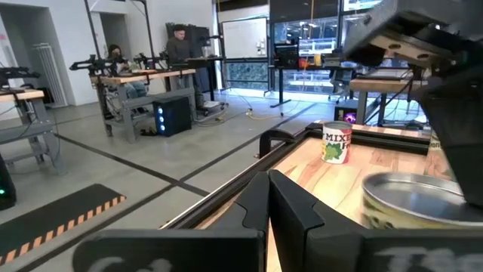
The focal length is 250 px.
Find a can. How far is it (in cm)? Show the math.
Pixel: (337, 128)
Edges: (335, 163), (338, 121)
Apparent span = √((338 - 335)² + (163 - 121)²) = 42 px
True span ≈ 10.0 cm
Distance from the camera = focal length × true span / apparent span = 250 × 10.0 / 42 = 59.5 cm
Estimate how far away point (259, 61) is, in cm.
535.9
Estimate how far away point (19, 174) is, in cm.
254.7
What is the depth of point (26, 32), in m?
5.007
